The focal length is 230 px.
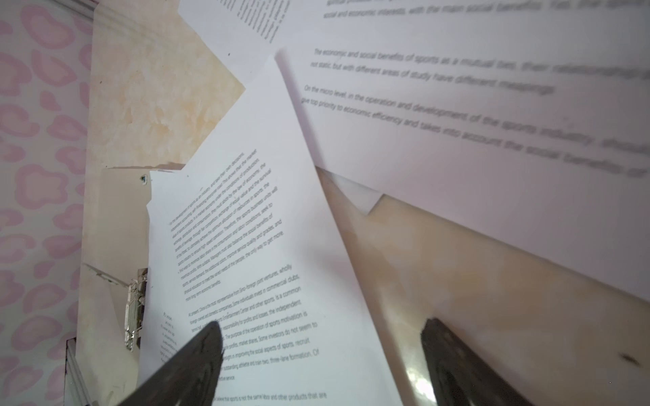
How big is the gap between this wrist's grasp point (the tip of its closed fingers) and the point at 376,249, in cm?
4.3

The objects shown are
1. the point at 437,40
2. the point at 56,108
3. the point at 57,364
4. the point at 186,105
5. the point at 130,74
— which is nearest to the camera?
the point at 437,40

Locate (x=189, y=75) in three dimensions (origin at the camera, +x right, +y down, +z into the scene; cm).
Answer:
(-13.2, -11.8, 22.3)

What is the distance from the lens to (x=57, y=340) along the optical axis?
0.545m

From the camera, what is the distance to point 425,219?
98 millimetres

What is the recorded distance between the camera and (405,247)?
0.337 ft

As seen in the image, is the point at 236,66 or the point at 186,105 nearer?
the point at 236,66

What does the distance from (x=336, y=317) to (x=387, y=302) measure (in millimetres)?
31

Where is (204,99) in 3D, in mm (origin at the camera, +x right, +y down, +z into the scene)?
(-107, -89, 206)

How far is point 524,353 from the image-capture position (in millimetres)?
79

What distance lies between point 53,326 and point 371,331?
817 millimetres

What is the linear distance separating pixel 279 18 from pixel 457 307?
0.609 feet

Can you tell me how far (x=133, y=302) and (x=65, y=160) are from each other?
514mm

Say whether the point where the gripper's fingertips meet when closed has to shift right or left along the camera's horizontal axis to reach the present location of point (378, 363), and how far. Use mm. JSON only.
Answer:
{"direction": "right", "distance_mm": 28}

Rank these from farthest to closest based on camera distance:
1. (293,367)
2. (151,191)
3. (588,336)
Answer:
(151,191) → (293,367) → (588,336)

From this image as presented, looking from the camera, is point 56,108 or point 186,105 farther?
point 56,108

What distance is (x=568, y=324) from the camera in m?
0.073

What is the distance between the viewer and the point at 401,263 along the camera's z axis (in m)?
0.104

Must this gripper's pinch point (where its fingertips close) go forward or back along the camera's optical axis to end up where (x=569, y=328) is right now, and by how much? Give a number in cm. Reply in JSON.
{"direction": "back", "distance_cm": 2.1}

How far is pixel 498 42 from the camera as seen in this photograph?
0.278 ft

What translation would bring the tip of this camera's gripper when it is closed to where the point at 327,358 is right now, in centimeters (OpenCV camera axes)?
(0.3, 2.9, 3.0)

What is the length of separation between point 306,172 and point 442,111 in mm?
73

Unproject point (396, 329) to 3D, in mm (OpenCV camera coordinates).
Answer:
(34, 54, 105)

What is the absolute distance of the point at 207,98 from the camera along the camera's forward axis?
20.3cm

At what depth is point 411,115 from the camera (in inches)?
4.02

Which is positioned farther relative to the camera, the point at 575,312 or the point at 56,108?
the point at 56,108

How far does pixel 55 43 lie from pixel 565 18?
0.814 meters
